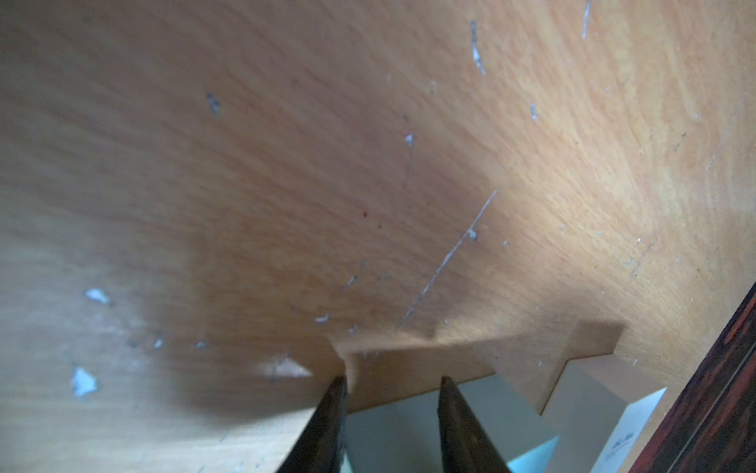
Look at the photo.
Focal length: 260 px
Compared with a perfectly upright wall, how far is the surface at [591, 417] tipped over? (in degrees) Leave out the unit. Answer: 3
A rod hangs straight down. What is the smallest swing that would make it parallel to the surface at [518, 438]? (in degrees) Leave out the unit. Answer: 0
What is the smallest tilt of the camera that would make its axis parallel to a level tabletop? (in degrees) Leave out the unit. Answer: 57
